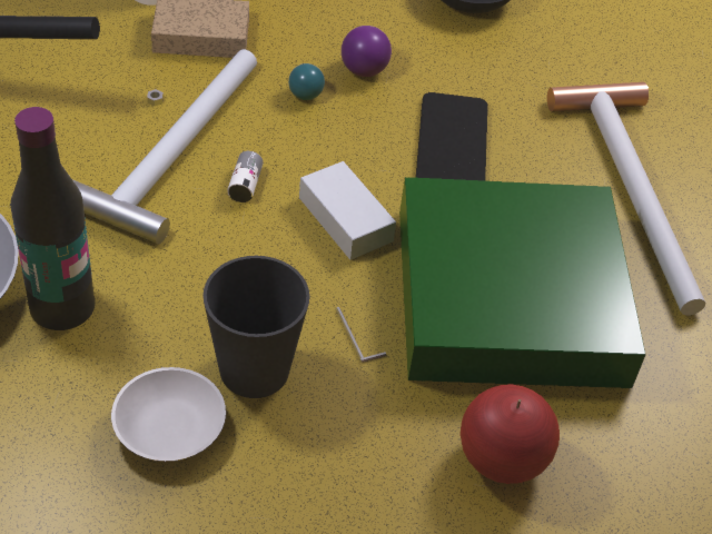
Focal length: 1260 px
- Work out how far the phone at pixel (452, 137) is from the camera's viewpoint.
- 4.5 feet
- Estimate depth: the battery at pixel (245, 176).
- 4.2 feet
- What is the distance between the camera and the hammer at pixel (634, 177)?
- 4.3 feet
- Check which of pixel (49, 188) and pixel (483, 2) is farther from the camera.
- Pixel (483, 2)
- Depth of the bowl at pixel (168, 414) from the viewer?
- 3.6 feet
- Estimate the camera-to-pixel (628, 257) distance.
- 4.2 feet
